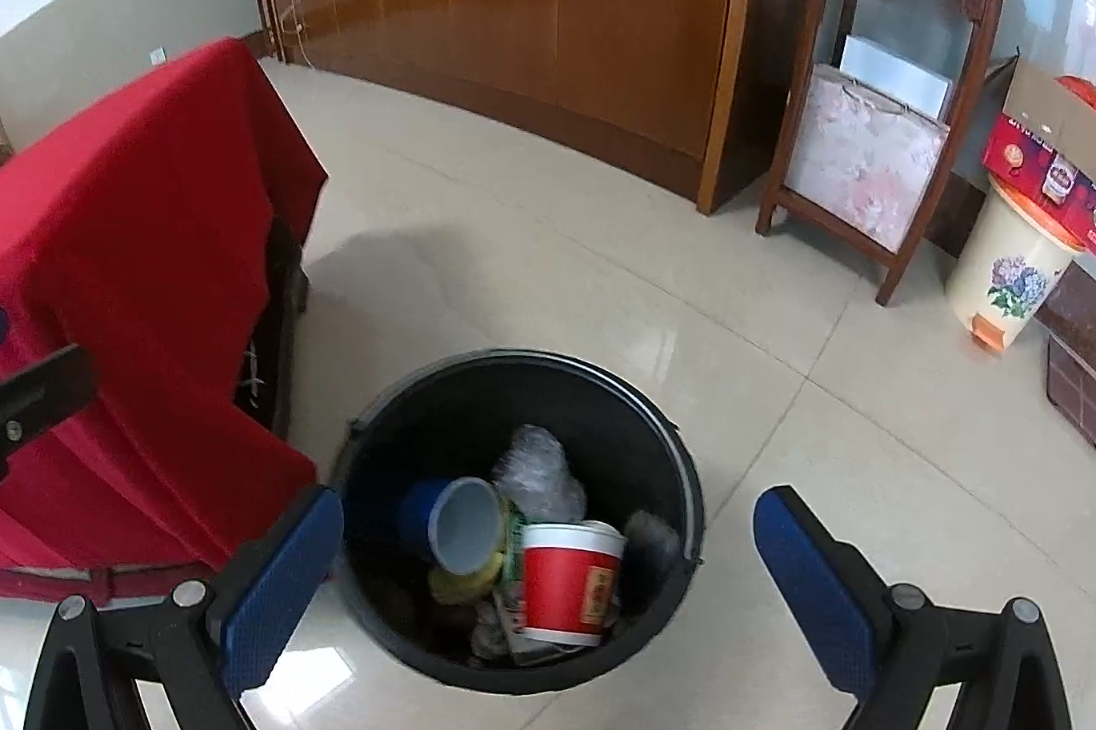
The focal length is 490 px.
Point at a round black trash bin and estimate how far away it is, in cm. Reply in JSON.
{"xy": [450, 418], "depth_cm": 39.1}
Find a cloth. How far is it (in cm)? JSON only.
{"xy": [143, 194], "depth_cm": 25.1}
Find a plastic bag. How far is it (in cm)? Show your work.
Position in the image: (530, 476)
Edges: (516, 507), (565, 458)
Apparent size = √((565 - 516)² + (507 - 458)²) = 69 px
Real size ≈ 6.0 cm
Depth = focal length · real size / apparent size = 490 · 6.0 / 69 = 42.6 cm
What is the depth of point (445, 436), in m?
0.399
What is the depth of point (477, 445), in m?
0.428
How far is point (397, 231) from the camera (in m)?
0.890
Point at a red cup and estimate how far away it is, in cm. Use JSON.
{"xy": [570, 563], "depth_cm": 30.7}
